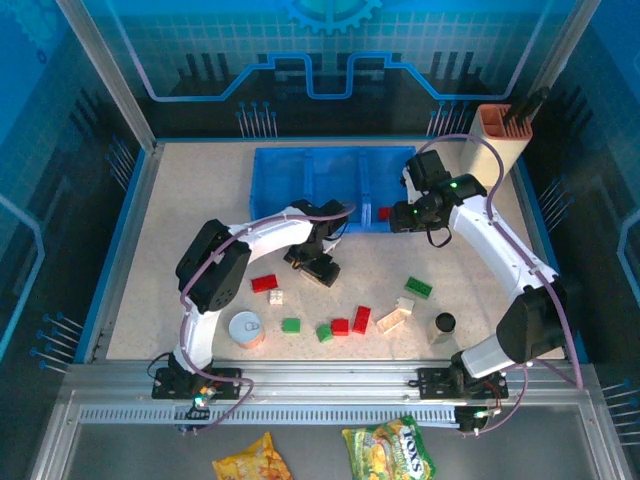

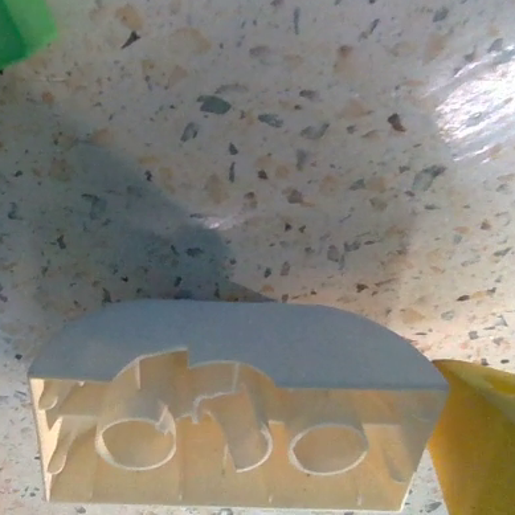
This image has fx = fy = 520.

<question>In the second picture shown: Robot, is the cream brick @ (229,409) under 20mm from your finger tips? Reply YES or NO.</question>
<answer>YES</answer>
